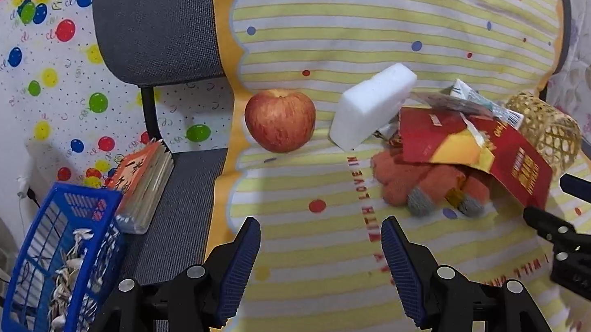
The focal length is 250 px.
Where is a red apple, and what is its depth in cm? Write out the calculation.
Position in the image: (279, 119)
Edges: (245, 121), (315, 121)
Apparent size = 315 - 245 = 70 px
Actual size ~ 7.5 cm
Depth = focal length * actual size / apparent size = 250 * 7.5 / 70 = 26.8 cm
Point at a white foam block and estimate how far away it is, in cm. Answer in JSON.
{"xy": [370, 103], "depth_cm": 22.1}
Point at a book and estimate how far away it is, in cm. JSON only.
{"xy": [141, 175], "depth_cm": 20.1}
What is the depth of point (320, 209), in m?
0.22
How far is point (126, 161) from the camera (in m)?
0.24
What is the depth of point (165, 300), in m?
0.06
